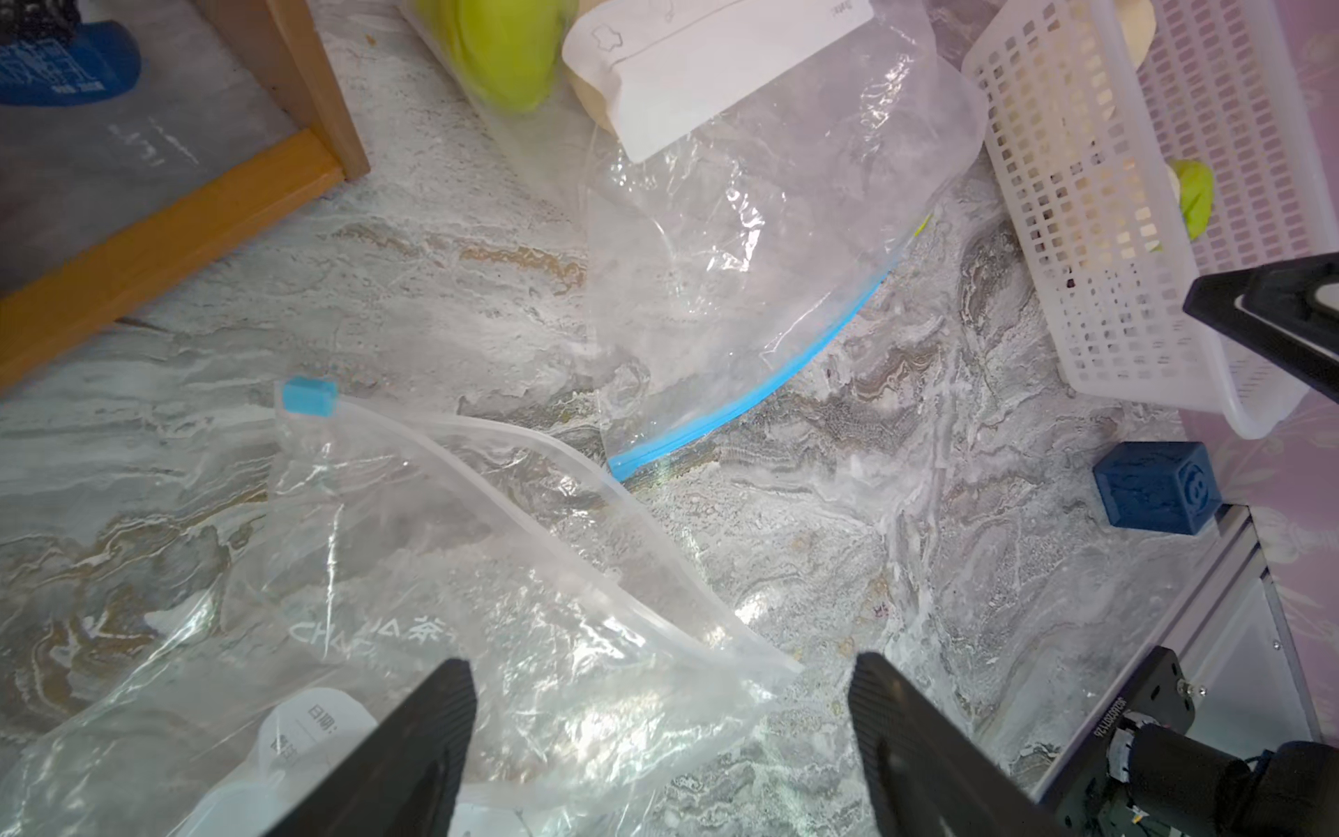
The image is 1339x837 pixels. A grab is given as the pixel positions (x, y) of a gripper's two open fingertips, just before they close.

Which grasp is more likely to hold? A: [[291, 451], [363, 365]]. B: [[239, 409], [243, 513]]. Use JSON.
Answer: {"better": "A", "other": "misses"}

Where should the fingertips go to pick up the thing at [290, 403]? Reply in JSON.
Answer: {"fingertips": [[301, 441], [338, 358]]}

